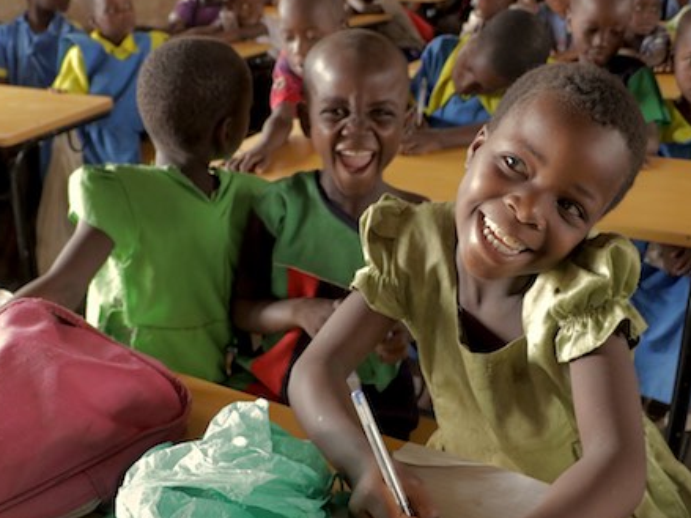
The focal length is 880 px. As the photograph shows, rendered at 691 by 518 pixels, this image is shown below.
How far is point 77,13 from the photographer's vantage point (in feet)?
14.5

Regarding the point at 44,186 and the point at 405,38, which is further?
the point at 405,38

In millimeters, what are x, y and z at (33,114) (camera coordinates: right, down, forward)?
(-1000, -465, 2812)

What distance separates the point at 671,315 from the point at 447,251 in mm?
1387

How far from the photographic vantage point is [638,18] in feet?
12.2

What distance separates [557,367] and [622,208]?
1.03m

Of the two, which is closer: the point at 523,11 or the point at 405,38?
the point at 523,11

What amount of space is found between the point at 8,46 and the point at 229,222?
8.37 feet

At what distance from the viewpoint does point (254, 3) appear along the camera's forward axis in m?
4.20

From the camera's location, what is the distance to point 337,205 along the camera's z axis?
1533 mm

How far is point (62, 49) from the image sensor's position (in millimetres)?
3445

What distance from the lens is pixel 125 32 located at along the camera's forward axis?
135 inches

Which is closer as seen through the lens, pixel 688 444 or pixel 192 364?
pixel 192 364

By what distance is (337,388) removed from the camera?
3.44 feet

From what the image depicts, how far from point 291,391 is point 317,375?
36 millimetres

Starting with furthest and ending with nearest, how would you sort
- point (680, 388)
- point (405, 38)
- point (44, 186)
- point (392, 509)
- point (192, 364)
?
point (405, 38), point (44, 186), point (680, 388), point (192, 364), point (392, 509)

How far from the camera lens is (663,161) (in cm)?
224

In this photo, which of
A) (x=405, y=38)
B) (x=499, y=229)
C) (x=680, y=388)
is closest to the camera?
(x=499, y=229)

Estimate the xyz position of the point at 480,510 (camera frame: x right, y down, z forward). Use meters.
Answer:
(0.14, 0.25, 0.88)

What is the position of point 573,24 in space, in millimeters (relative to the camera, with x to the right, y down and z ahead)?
(726, -747, 2823)

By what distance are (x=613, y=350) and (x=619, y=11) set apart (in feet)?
6.70

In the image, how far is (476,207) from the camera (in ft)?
3.35

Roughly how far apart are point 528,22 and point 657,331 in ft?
2.90
